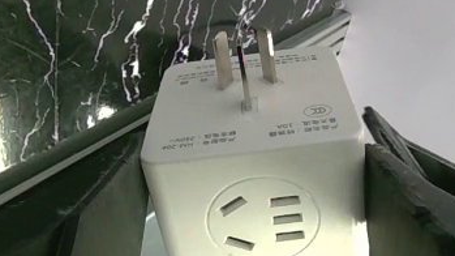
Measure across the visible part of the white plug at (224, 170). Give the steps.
Actual size ≈ 5.6 cm
Opposite edges: (146, 179), (362, 155)
Size in the image = √((362 − 146)² + (179 − 155)²) = 217 px
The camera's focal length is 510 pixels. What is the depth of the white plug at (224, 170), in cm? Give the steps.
Distance = focal length × actual size ÷ size in the image = 510 × 5.6 ÷ 217 = 13.2 cm
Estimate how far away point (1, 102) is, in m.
0.324
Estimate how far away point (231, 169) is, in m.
0.130
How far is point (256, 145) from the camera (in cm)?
12.8
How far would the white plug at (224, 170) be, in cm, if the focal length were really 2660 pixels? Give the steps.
Distance = focal length × actual size ÷ size in the image = 2660 × 5.6 ÷ 217 = 68.6 cm
